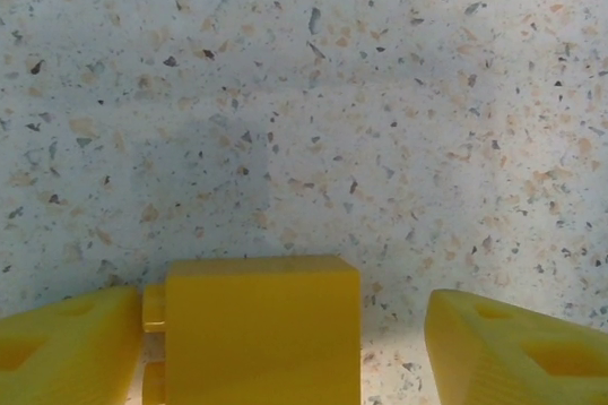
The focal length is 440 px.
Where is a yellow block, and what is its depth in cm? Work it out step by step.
Position in the image: (260, 325)
Edge pixels: (165, 338), (361, 338)
Apparent size = 361 - 165 = 196 px
True size ≈ 3.8 cm
Depth = focal length * true size / apparent size = 440 * 3.8 / 196 = 8.5 cm
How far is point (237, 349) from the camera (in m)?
0.083
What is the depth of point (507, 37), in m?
0.113
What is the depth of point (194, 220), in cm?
9.8
